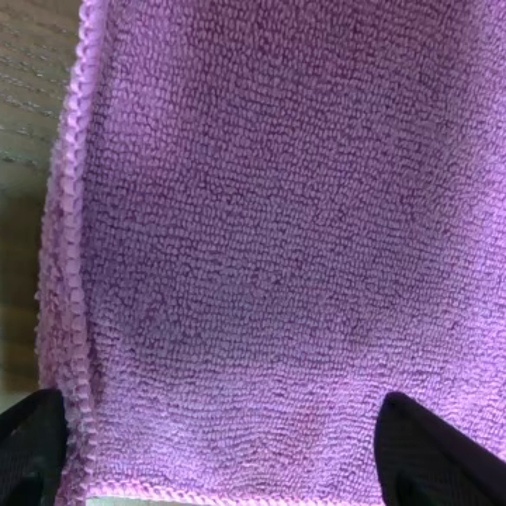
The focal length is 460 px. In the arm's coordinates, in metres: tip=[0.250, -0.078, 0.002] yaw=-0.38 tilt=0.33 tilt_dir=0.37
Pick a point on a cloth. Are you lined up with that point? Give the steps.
Cloth: at (352, 225)
Going straight down, the gripper lands at: (200, 384)
Gap right in the picture ≈ 0.036 m
Gap up in the picture ≈ 0.037 m
Picture right, in the arm's axes = (cos(yaw), sin(yaw)) = (cos(-0.38), sin(-0.38)) = (0.929, -0.371)
Picture up, in the arm's axes = (-sin(yaw), cos(yaw)) = (0.371, 0.929)
Move = gap right * picture right + gap up * picture up = 0.036 * (0.929, -0.371) + 0.037 * (0.371, 0.929) = (0.047, 0.021) m
Target = tip + move = (0.250, -0.078) + (0.047, 0.021) = (0.297, -0.057) m
Distance to move = sqrt(0.047^2 + 0.021^2) = 0.051 m
Lined up (within 0.02 m)? 0.051 >= 0.02, so no
